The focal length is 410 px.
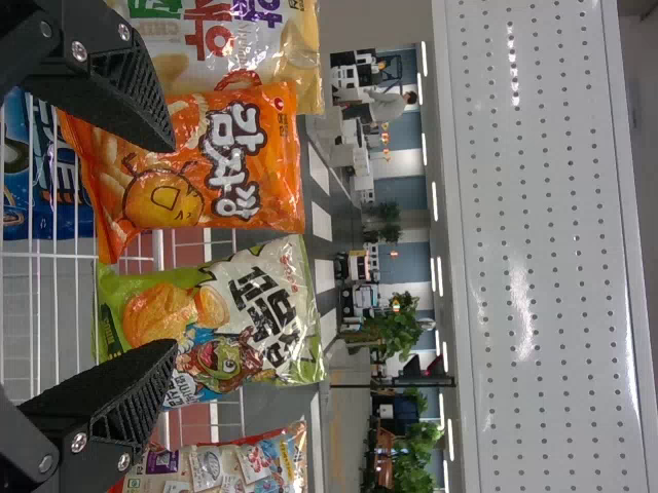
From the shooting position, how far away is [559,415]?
1.341ft

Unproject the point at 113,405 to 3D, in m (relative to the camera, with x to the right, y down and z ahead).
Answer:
(-0.064, 0.047, 0.116)

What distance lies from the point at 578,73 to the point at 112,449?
51.9 cm

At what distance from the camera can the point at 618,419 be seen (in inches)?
15.81

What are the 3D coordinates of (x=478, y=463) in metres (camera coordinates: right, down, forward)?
(0.150, 0.229, 0.417)

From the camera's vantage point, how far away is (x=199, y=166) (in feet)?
1.277

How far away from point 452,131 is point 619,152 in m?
0.174

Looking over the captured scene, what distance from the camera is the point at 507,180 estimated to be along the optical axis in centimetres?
43.3

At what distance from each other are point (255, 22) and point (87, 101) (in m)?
0.361

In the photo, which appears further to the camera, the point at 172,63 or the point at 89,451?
the point at 172,63

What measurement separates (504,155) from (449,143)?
5.9cm

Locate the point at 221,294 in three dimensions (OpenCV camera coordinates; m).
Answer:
(-0.114, 0.051, 0.412)

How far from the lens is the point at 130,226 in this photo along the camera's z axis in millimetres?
386

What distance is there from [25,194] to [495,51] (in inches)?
20.26

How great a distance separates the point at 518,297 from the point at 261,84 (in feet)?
1.168

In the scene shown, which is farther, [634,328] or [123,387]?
[634,328]

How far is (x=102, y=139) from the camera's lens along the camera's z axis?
14.03 inches

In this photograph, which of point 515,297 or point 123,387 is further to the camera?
point 515,297

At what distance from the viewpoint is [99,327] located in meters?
0.380

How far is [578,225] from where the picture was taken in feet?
1.375

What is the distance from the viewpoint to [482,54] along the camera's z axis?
1.459ft
